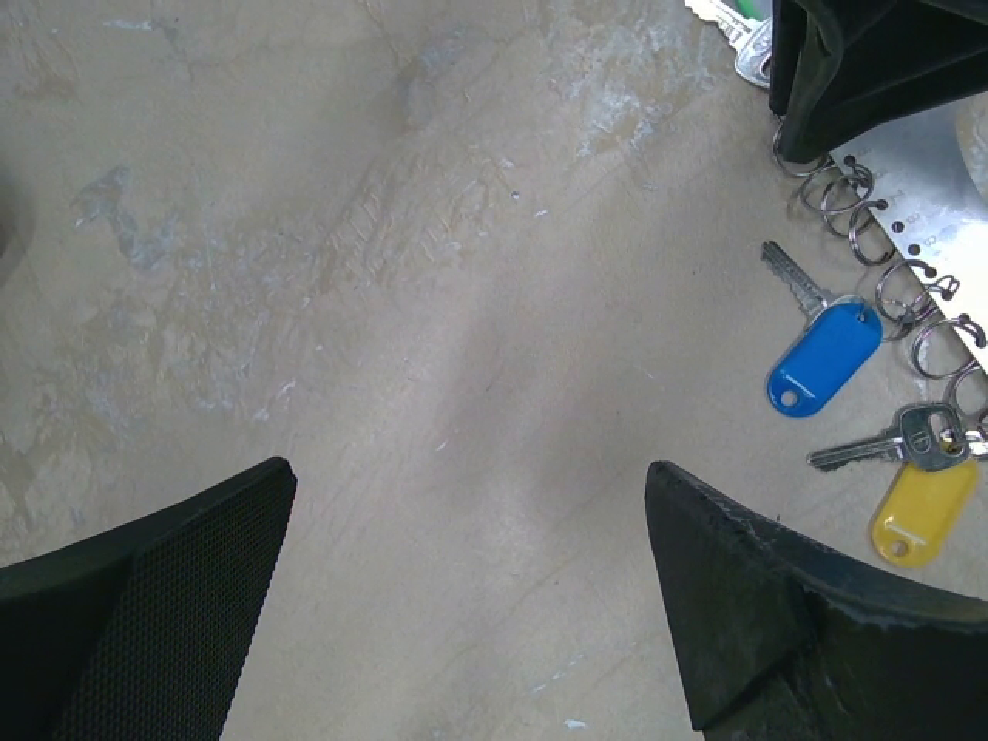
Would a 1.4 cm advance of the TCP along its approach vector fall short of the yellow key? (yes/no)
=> yes
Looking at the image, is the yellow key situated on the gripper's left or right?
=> right
